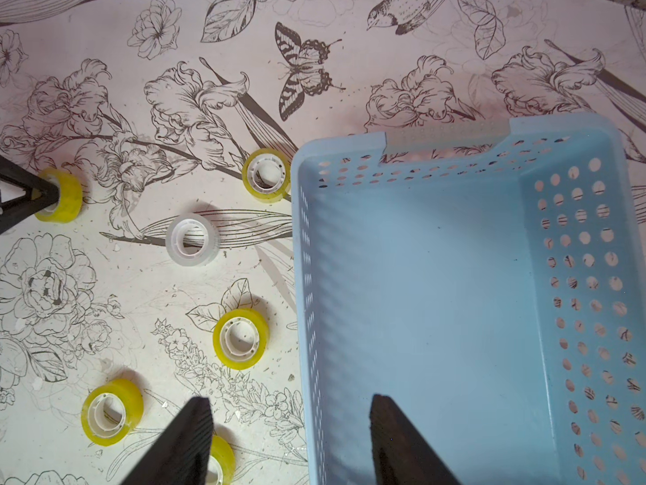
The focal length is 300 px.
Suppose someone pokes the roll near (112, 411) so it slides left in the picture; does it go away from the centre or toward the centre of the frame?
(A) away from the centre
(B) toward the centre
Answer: (A)
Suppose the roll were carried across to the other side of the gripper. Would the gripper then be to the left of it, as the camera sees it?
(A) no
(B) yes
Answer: (B)
